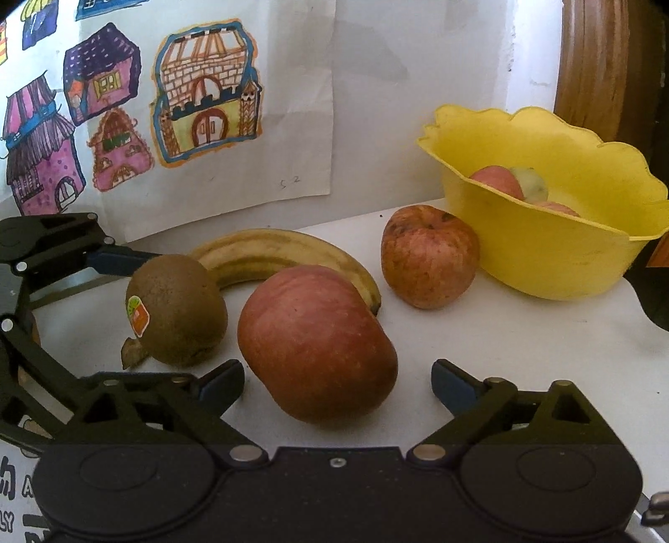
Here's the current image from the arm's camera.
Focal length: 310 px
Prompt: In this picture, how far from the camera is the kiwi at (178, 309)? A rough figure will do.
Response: 14 cm

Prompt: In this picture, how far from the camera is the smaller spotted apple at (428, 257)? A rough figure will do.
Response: 16 cm

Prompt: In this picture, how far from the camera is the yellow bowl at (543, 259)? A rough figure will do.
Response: 15 cm

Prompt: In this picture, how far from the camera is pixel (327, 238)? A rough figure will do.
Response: 25 cm

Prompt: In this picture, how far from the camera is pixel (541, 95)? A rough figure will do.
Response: 23 cm

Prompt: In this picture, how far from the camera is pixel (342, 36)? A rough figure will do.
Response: 18 cm

